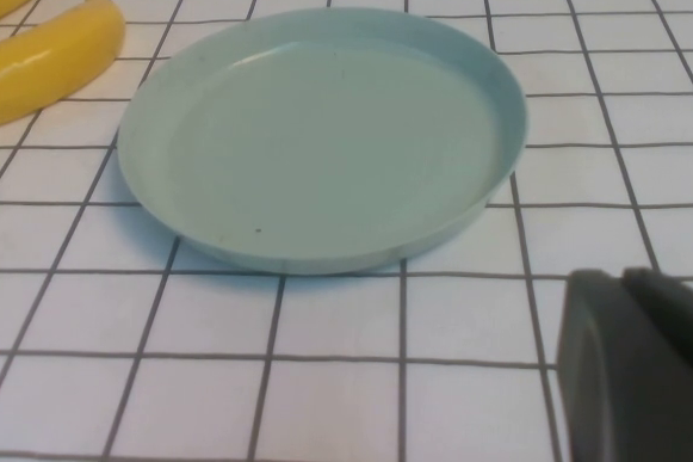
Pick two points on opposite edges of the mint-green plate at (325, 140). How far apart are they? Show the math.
True size ~ 19.5 cm
Edges: (119, 140), (524, 140)
Size in the image = 524 - 119 = 405 px
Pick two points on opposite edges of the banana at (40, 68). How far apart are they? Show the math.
True size ~ 4.0 cm
Edges: (22, 33), (56, 99)
Size in the image = sqrt((56 - 22)**2 + (99 - 33)**2) = 74 px
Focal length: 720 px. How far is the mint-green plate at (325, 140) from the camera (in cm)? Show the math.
Depth = focal length * true size / size in the image = 720 * 19.5 / 405 = 34.7 cm
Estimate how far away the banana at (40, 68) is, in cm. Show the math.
Depth = focal length * true size / size in the image = 720 * 4.0 / 74 = 38.9 cm
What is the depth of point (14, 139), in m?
0.392
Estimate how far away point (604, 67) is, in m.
0.410
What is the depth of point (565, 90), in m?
0.396
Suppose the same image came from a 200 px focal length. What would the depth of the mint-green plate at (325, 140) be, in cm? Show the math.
Depth = focal length * true size / size in the image = 200 * 19.5 / 405 = 9.6 cm
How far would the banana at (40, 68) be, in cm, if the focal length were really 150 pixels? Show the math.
Depth = focal length * true size / size in the image = 150 * 4.0 / 74 = 8.1 cm
